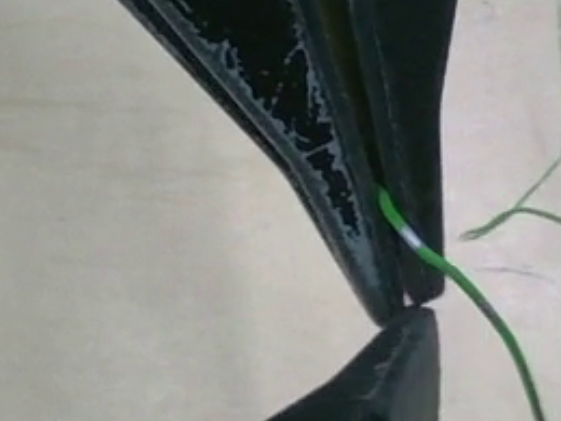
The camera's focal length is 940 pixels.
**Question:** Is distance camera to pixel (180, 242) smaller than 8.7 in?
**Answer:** no

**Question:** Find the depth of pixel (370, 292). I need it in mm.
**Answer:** approximately 142 mm

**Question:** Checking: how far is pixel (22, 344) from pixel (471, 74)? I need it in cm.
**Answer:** approximately 22.5 cm

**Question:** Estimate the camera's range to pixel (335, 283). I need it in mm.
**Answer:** approximately 404 mm

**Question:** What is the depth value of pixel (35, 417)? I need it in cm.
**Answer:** approximately 42.1 cm

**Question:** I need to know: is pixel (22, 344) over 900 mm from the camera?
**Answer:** no

